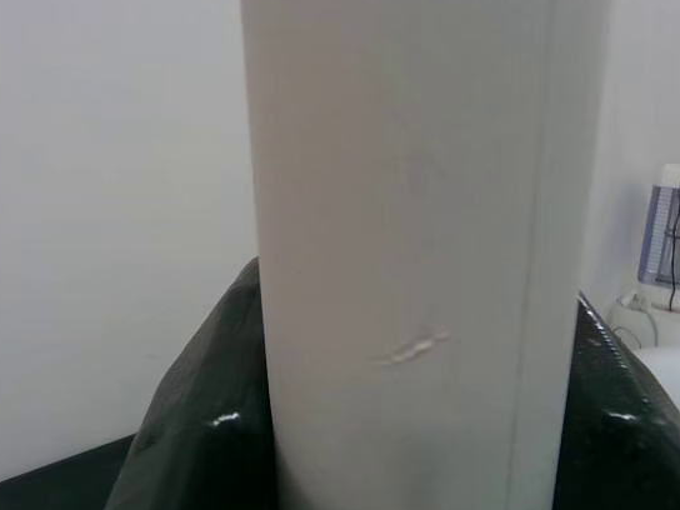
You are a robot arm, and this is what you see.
The spot at (x=231, y=354) appears at a camera distance of 6.3 cm.
The spot at (x=619, y=430) appears at a camera distance of 5.6 cm.
The spot at (x=563, y=423) appears at a camera distance of 6.1 cm.
The spot at (x=439, y=29) appears at a camera distance of 5.7 cm.
The spot at (x=544, y=471) appears at a camera distance of 6.1 cm.
The spot at (x=430, y=461) appears at a camera distance of 5.8 cm.
From the look of it, the spot at (x=463, y=466) is 5.9 cm from the camera.
